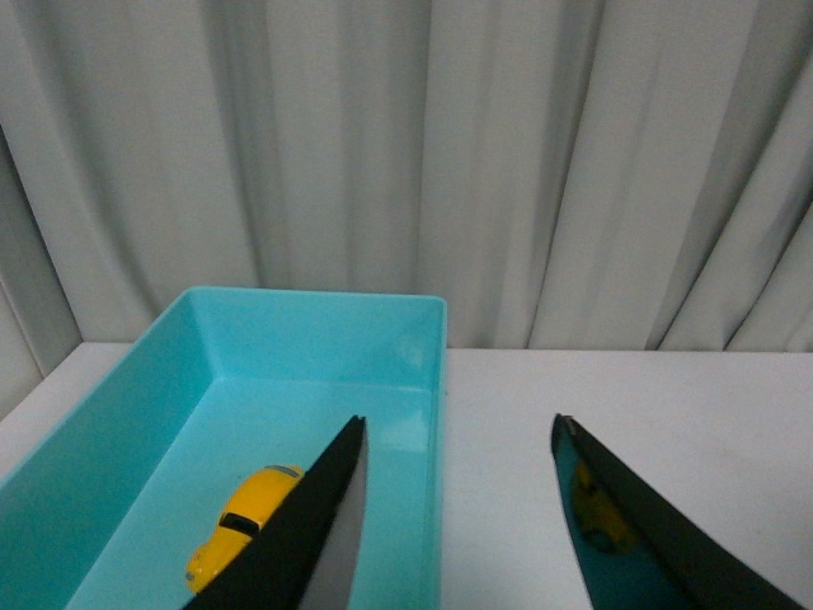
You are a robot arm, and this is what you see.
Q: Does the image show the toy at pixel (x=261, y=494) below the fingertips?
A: yes
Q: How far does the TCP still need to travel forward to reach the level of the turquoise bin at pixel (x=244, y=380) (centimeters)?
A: 32.8 centimeters
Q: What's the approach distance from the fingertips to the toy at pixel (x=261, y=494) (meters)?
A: 0.153 meters
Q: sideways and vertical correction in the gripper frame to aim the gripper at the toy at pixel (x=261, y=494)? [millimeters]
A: 105 millimeters to the left and 204 millimeters down
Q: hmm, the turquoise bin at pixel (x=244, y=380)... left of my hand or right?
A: left
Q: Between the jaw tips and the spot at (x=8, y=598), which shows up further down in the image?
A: the spot at (x=8, y=598)
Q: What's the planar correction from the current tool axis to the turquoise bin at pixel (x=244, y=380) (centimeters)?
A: 17.0 centimeters to the left and 24.3 centimeters down
